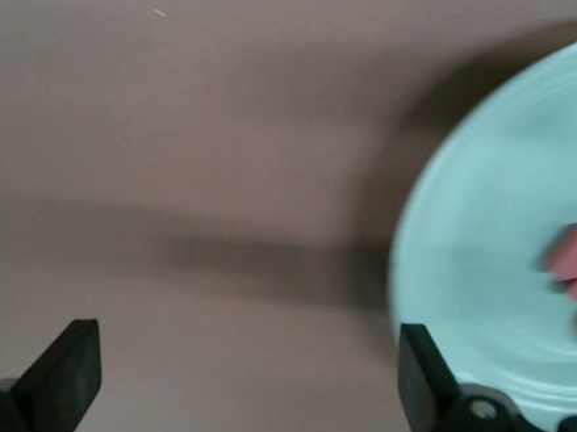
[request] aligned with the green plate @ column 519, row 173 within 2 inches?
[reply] no
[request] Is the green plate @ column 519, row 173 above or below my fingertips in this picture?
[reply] In the picture, the green plate @ column 519, row 173 is above the fingertips.
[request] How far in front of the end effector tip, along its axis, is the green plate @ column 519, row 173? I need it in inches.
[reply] 1.8 inches or so.
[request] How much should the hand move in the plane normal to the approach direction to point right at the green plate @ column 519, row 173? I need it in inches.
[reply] It's 4.2 inches to the right and 1.7 inches up in the gripper's frame.
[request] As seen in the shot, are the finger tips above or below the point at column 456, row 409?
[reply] In the shot, the finger tips are above the point at column 456, row 409.
